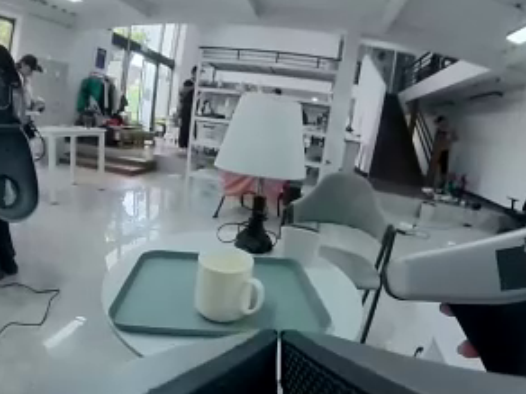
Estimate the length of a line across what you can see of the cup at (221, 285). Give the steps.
Actual size ≈ 9.3 cm
Edge pixels: (197, 285), (262, 285)
Apparent size = 262 - 197 = 65 px
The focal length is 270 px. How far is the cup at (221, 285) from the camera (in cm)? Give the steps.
Distance = focal length × actual size / apparent size = 270 × 9.3 / 65 = 38.6 cm
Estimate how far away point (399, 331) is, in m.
1.32
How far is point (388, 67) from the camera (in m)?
5.28
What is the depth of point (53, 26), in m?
3.29
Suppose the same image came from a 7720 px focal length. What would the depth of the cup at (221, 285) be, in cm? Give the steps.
Distance = focal length × actual size / apparent size = 7720 × 9.3 / 65 = 1104.6 cm
